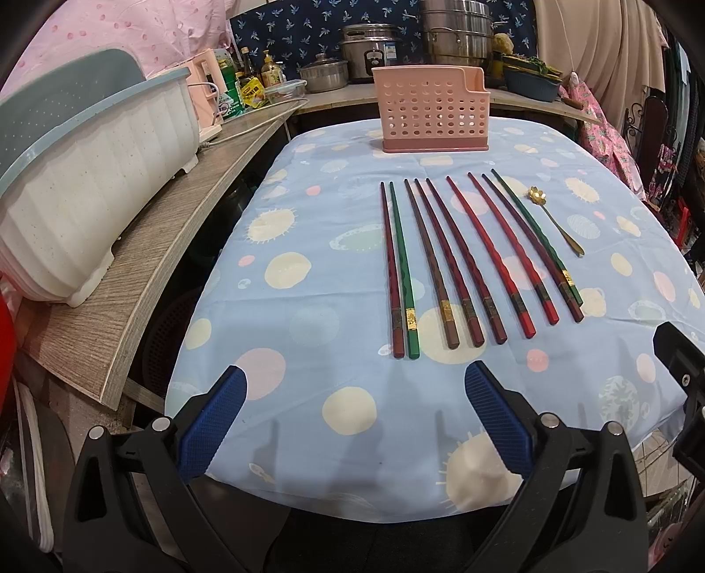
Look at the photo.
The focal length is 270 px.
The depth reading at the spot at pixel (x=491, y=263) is 22.6 cm.
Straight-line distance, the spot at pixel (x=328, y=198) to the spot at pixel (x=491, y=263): 21.5 cm.
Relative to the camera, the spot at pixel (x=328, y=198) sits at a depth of 33.7 cm.
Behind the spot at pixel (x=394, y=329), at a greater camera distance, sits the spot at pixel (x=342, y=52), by 56.5 cm.
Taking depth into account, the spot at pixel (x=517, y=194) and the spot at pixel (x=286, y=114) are 51.2 cm apart.
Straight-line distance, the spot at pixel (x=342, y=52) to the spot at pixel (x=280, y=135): 52.9 cm.
